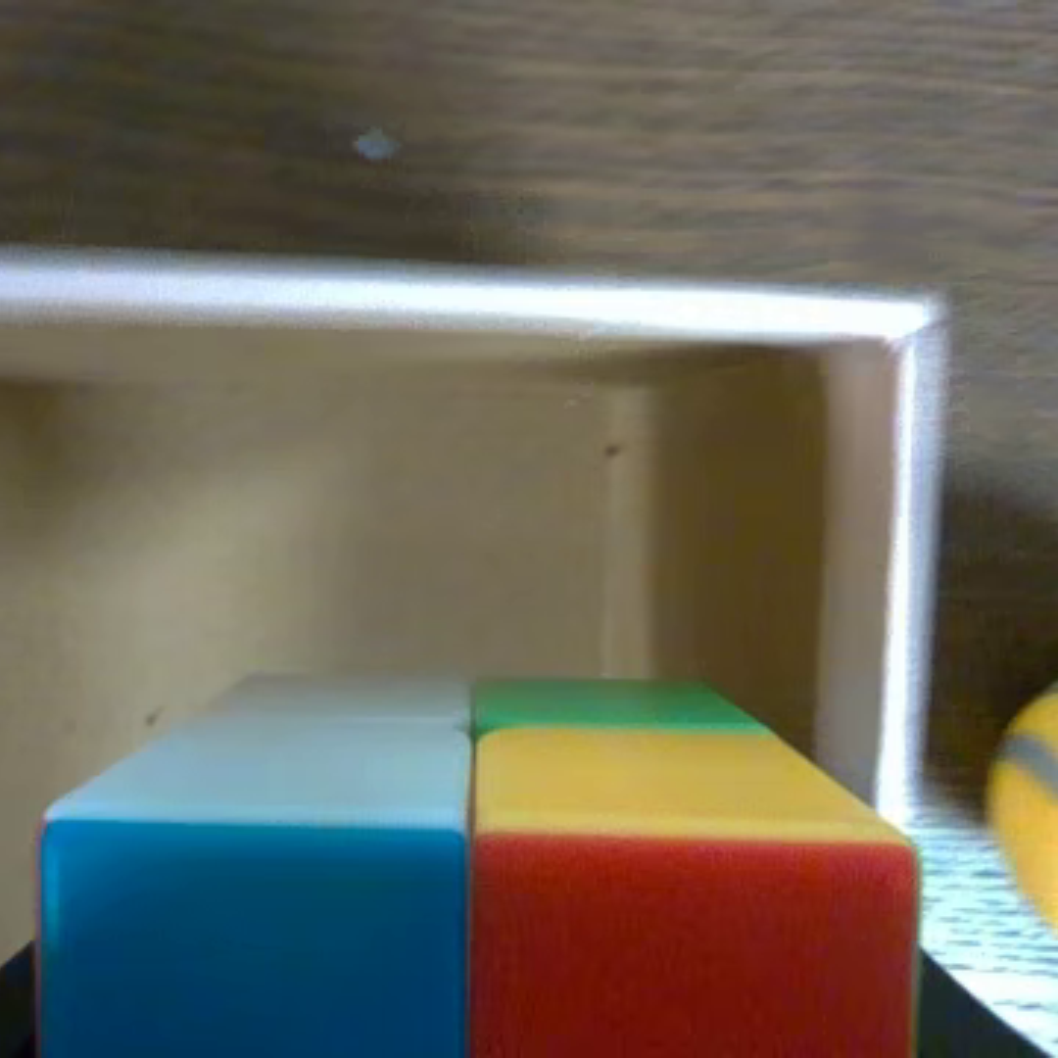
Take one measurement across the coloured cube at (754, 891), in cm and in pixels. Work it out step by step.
Real size ≈ 2.7 cm
Opposite edges: (474, 891), (915, 891)
Size in the image = 915 - 474 = 441 px
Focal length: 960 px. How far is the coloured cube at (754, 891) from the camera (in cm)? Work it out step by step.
Distance from the camera = focal length · real size / size in the image = 960 · 2.7 / 441 = 5.9 cm
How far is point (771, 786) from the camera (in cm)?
7.0
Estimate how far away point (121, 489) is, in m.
0.18
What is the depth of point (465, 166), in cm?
17.3
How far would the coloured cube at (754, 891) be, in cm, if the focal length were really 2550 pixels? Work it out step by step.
Distance from the camera = focal length · real size / size in the image = 2550 · 2.7 / 441 = 15.6 cm
